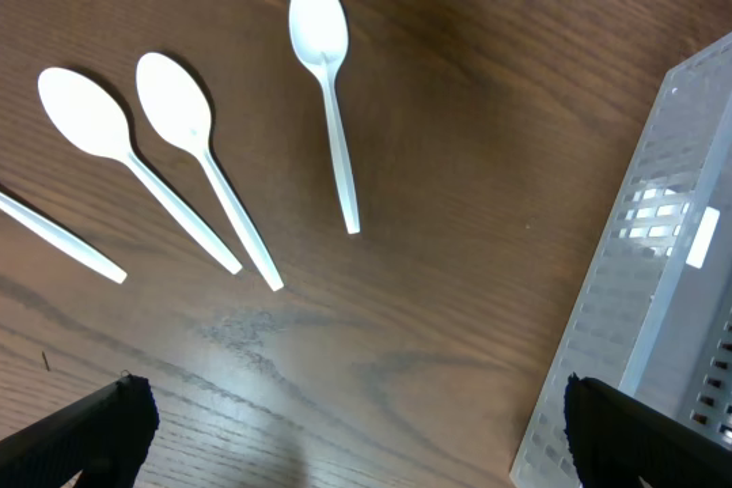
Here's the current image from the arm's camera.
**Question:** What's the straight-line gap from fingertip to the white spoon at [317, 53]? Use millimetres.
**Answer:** Roughly 253 millimetres.

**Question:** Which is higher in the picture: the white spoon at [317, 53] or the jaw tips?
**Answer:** The white spoon at [317, 53].

